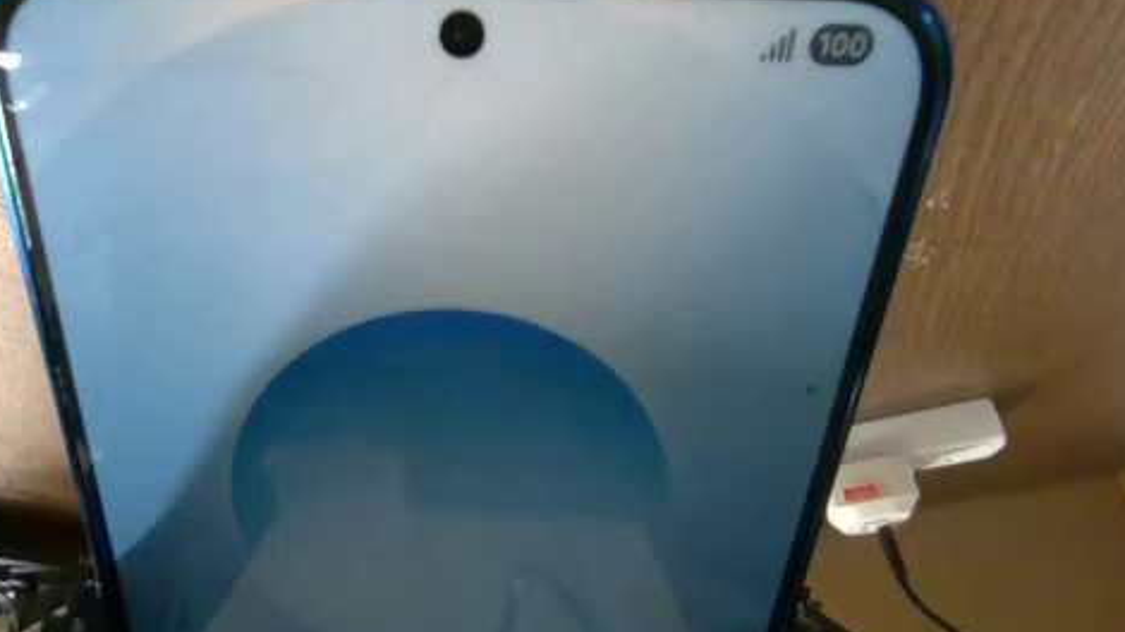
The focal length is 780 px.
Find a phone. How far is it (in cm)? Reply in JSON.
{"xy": [465, 211], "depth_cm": 6.5}
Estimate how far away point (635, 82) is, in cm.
6.1
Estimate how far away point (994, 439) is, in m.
0.453
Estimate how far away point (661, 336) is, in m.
0.070
